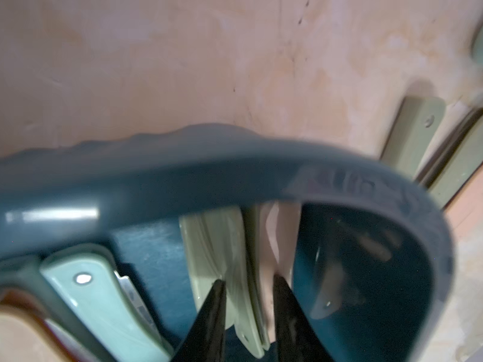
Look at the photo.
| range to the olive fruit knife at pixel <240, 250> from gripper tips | 0.022 m. |
